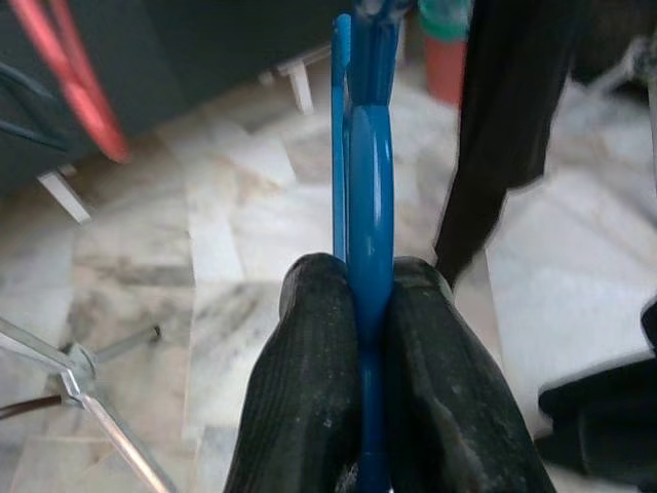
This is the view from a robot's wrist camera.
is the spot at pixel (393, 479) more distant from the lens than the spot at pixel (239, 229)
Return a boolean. false
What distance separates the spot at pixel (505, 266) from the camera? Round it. 88cm
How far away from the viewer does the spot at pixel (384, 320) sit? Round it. 8cm
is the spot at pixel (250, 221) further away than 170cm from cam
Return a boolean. false
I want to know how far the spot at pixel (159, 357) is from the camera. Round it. 84cm
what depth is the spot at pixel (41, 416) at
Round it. 79cm
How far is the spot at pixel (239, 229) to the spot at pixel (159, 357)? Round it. 34cm
